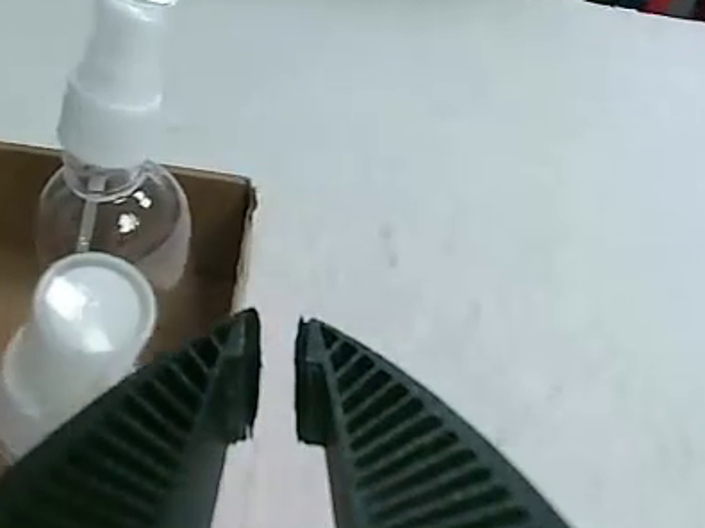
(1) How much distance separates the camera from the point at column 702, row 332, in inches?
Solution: ~13.1in
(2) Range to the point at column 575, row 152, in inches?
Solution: ~15.5in
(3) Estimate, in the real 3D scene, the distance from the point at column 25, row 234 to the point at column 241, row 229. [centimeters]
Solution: ~8.6cm
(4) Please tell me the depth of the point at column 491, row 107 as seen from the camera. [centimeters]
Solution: ~40.8cm
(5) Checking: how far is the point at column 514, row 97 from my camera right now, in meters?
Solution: ~0.416m
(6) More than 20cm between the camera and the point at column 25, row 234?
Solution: yes
